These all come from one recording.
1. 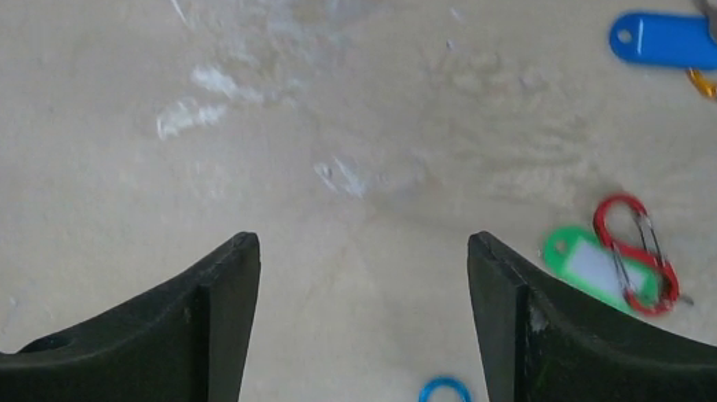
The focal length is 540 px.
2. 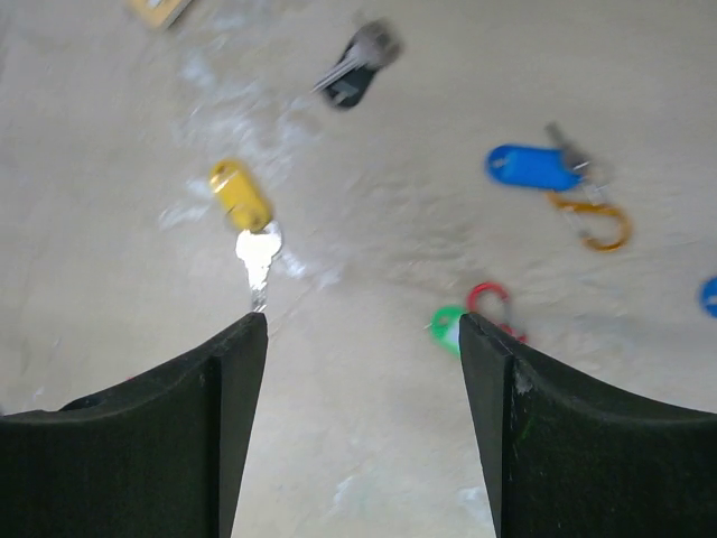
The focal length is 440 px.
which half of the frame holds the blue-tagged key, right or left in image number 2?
Right.
